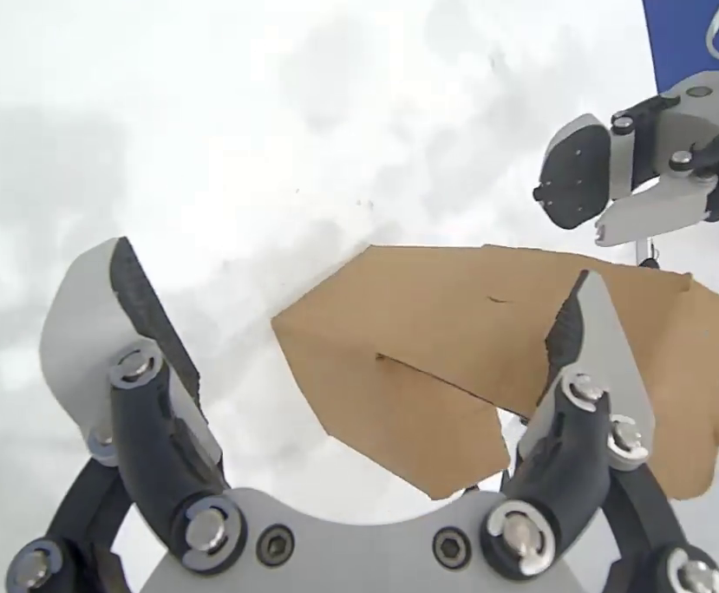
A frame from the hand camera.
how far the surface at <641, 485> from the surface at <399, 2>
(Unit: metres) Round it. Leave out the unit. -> 0.28
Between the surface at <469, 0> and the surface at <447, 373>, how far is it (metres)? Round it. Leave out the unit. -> 0.30
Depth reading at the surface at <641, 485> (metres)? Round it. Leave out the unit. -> 0.08
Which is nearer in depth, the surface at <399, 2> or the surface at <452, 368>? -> surface at <452, 368>
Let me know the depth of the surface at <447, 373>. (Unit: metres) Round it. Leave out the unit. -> 0.13
